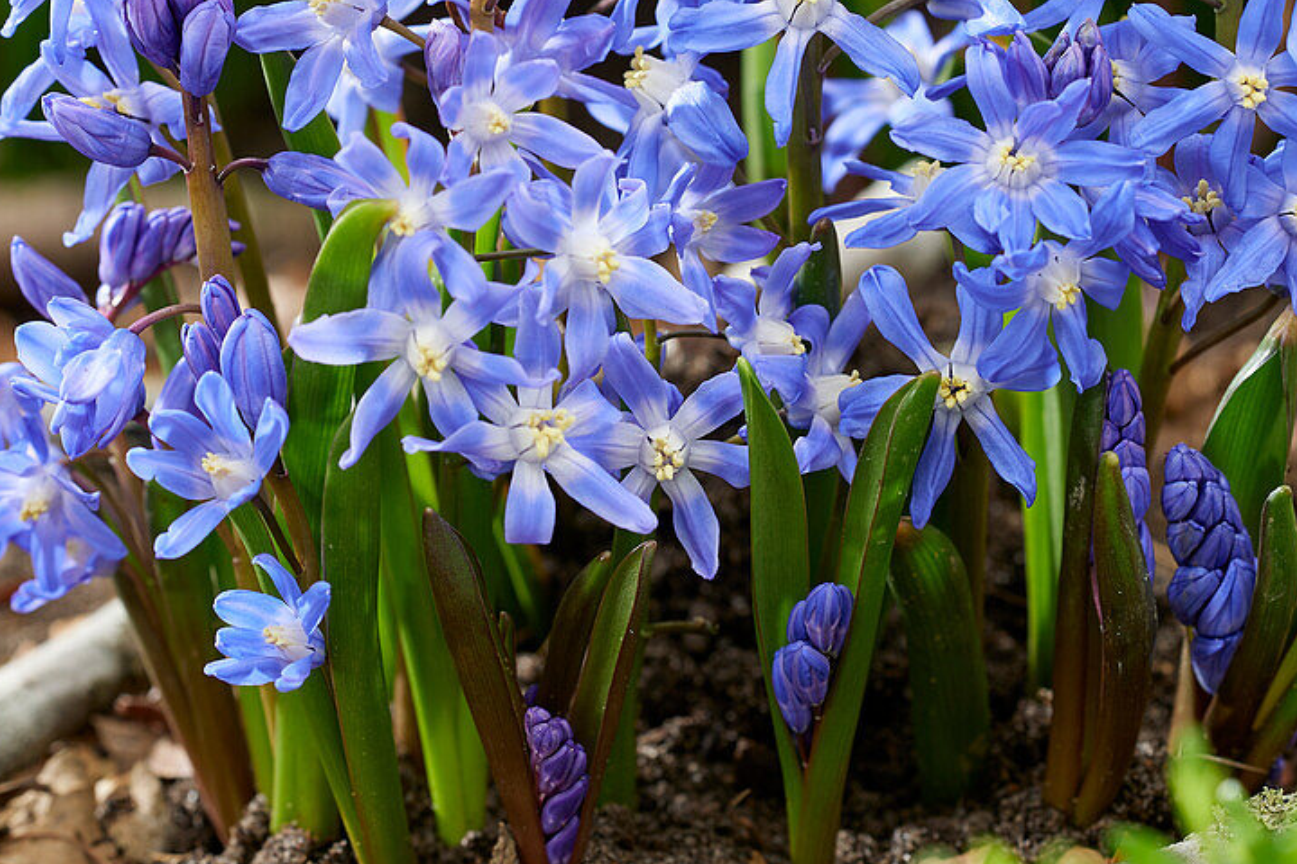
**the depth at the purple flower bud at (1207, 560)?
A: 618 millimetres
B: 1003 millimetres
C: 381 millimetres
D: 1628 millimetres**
C

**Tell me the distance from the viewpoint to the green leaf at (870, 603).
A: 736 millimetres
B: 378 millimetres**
B

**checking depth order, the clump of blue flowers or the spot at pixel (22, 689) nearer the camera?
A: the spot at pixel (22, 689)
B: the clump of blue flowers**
B

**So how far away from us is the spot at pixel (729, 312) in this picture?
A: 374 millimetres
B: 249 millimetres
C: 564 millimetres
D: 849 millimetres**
A

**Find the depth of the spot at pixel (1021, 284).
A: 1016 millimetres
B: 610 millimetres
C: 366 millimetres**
C

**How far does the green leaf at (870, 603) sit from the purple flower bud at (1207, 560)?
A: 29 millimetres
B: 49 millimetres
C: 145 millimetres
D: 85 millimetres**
B

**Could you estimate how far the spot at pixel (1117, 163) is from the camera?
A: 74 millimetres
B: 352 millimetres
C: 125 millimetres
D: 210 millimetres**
B

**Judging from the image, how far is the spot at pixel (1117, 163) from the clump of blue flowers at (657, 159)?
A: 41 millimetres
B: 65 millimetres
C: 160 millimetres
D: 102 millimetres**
B

